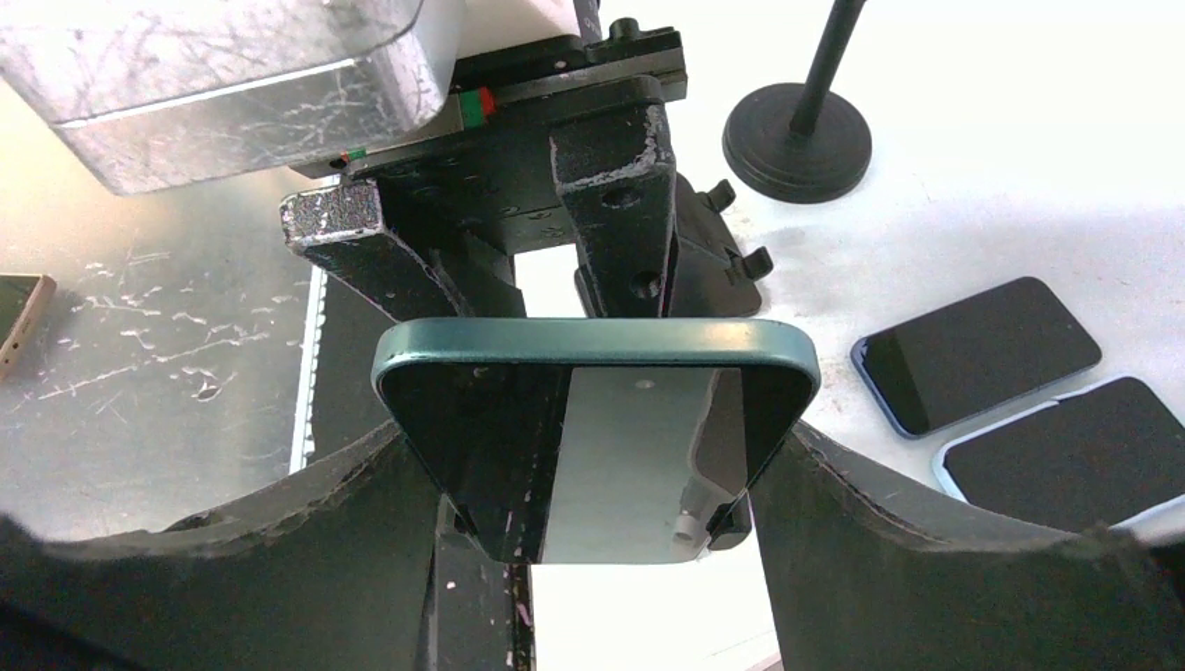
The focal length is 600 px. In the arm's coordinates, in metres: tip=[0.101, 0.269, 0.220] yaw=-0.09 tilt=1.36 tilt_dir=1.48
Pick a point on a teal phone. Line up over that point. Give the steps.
Teal phone: at (594, 427)
Going straight down, the gripper lands at: (608, 541)
Gap right in the image ≈ 0.001 m
Gap up in the image ≈ -0.020 m, ignoring height (the point only appears above the landing spot because of the viewpoint)
Image right, in the arm's axes = (cos(yaw), sin(yaw)) = (cos(-0.09), sin(-0.09)) = (0.996, -0.090)
Image up, in the arm's axes = (-sin(yaw), cos(yaw)) = (0.090, 0.996)
Move = gap right * image right + gap up * image up = 0.001 * (0.996, -0.090) + (-0.020) * (0.090, 0.996) = (-0.001, -0.020) m
New position = tip + move = (0.101, 0.269) + (-0.001, -0.020) = (0.100, 0.249) m
Length of the move = sqrt((-0.001)^2 + (-0.020)^2) = 0.02002 m
Lined up already (within 0.02 m)? 0.02002 >= 0.02, so no
